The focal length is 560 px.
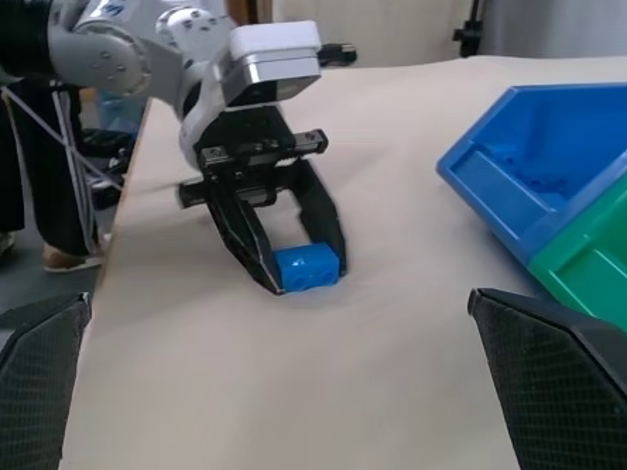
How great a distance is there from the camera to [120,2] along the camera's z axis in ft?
1.07

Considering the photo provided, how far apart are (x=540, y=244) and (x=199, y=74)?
208 millimetres

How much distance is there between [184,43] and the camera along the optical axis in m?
0.33

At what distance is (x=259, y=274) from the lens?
0.29 meters

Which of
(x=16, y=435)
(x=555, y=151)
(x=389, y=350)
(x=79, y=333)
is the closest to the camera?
(x=16, y=435)

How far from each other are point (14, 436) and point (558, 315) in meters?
0.08

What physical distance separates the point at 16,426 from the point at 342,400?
18.2 cm

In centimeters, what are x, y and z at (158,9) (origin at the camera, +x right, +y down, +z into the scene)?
(-9.5, -13.8, 33.9)

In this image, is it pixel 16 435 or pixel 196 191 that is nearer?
pixel 16 435

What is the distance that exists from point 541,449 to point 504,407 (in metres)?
0.01

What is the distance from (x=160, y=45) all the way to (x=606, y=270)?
25.9cm

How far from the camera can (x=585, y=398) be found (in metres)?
0.07

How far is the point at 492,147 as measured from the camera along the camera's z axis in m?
0.34

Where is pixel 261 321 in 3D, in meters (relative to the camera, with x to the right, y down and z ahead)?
(-0.026, 0.044, 0.281)

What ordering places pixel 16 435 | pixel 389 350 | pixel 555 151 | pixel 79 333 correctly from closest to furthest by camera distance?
pixel 16 435 < pixel 79 333 < pixel 389 350 < pixel 555 151

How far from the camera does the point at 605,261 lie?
0.24 meters

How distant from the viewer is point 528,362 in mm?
86

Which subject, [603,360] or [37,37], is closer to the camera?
[603,360]

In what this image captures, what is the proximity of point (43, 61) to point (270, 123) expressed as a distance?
149 mm

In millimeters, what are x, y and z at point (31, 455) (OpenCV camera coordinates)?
(-38, 29, 69)

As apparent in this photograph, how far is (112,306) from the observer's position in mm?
284

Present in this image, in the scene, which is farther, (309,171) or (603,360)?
(309,171)

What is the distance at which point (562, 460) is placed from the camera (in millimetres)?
76
